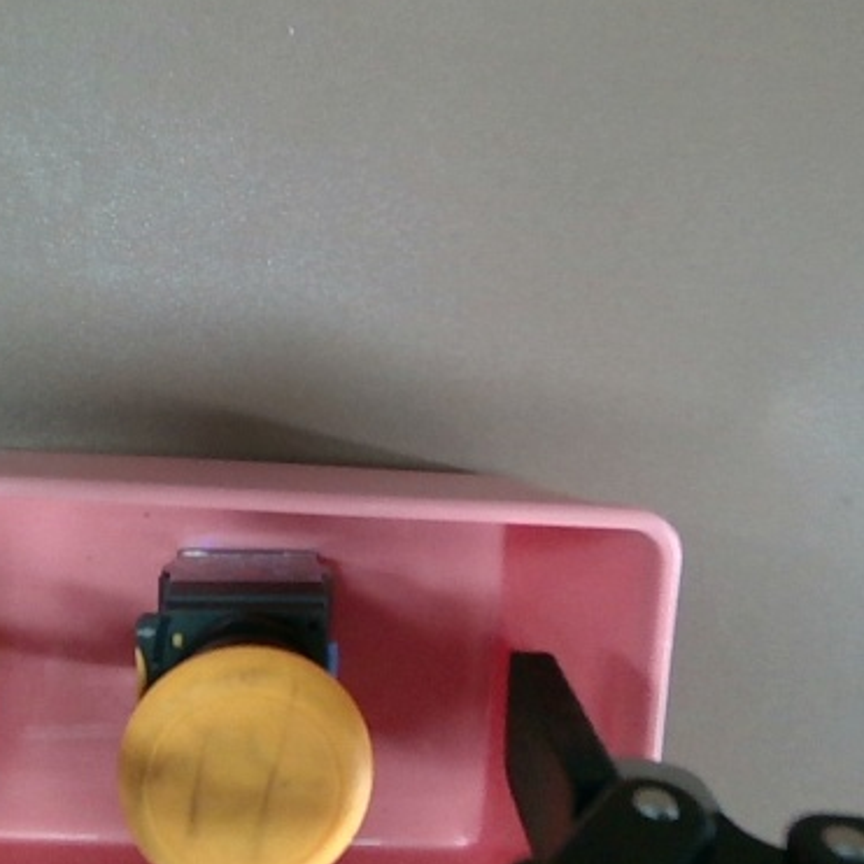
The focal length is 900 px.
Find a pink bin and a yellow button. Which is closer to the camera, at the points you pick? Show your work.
Pink bin: pixel (17, 553), depth ≈ 20.8 cm
Yellow button: pixel (245, 755), depth ≈ 13.2 cm
Comparison: 13.2 < 20.8
Closer to the camera: yellow button
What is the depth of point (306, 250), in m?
0.21
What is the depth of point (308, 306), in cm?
21.3
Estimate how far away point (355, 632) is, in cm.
21.5
